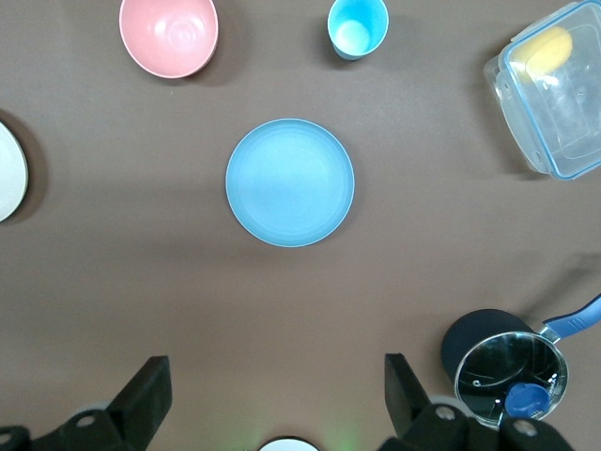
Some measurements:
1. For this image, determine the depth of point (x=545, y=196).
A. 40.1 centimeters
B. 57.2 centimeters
B. 57.2 centimeters
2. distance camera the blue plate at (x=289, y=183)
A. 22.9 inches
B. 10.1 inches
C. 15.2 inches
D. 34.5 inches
A. 22.9 inches
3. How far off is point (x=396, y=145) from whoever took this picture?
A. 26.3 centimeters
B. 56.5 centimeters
B. 56.5 centimeters
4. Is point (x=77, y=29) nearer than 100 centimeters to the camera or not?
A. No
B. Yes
B. Yes
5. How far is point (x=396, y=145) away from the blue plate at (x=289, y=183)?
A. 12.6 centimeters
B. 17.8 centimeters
B. 17.8 centimeters
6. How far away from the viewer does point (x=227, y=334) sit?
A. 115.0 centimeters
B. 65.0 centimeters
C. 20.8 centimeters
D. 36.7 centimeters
B. 65.0 centimeters
